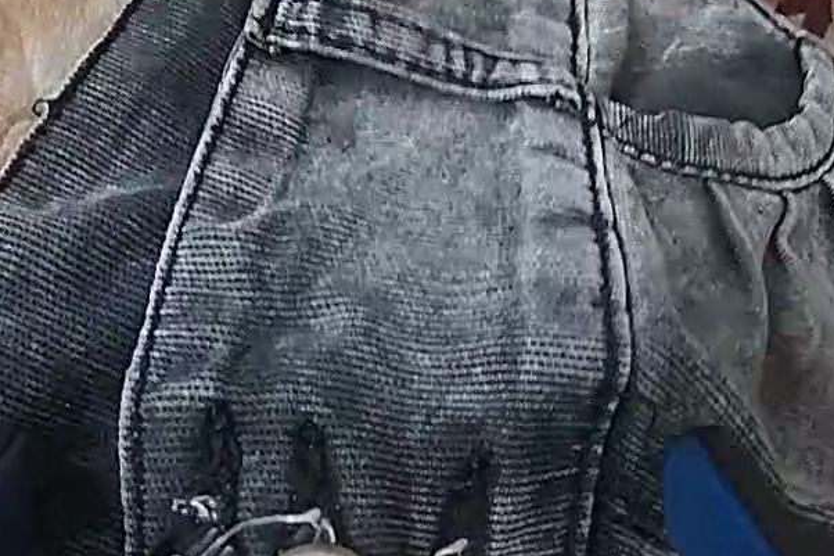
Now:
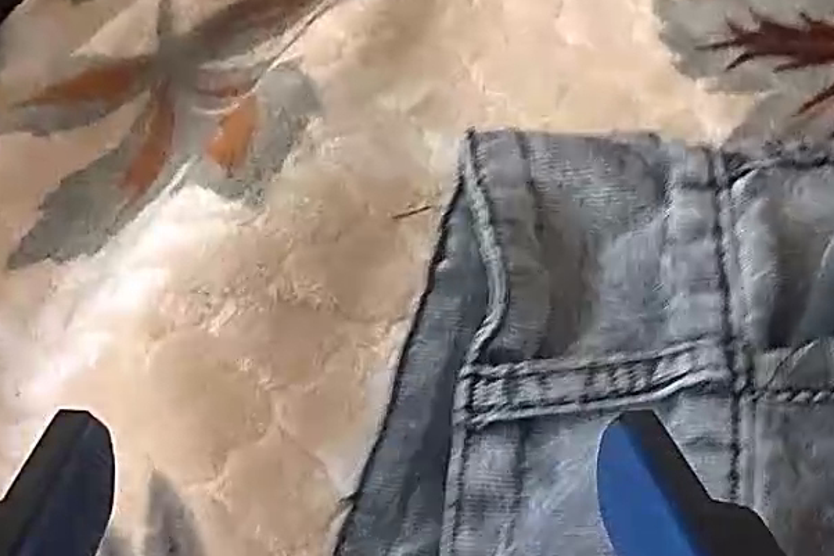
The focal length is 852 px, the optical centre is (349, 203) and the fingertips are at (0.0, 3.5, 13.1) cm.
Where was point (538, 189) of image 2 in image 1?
out of view
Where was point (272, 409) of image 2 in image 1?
out of view
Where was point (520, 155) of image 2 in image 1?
out of view
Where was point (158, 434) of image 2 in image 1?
out of view
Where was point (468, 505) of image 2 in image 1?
[232, 134]
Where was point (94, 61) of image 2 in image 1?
out of view
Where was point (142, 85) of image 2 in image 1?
out of view
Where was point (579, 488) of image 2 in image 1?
[397, 162]
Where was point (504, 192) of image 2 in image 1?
out of view
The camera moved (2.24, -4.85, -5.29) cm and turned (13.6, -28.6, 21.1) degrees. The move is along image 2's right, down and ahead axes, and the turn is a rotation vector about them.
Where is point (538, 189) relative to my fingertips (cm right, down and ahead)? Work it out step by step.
In image 1: out of view, so can't triangulate
Depth by eye ≈ 21.8 cm
Right of the camera = (x - centre x) · depth / focal length = (538 - 349) · 21.8 / 852 = 4.8 cm
Down from the camera = (y - centre y) · depth / focal length = (189 - 203) · 21.8 / 852 = -0.4 cm
From the fingertips = (right, down, depth) - fingertips = (4.8, -0.4, 21.8) - (0.0, 3.5, 13.1) = (4.8, -3.9, 8.7) cm
Between the fingers? no
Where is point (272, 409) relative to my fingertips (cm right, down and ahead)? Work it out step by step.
In image 1: out of view, so can't triangulate
Depth by eye ≈ 20.8 cm
Right of the camera = (x - centre x) · depth / focal length = (272 - 349) · 20.8 / 852 = -1.9 cm
Down from the camera = (y - centre y) · depth / focal length = (409 - 203) · 20.8 / 852 = 5.0 cm
From the fingertips = (right, down, depth) - fingertips = (-1.9, 5.0, 20.8) - (0.0, 3.5, 13.1) = (-1.9, 1.5, 7.7) cm
Between the fingers? no
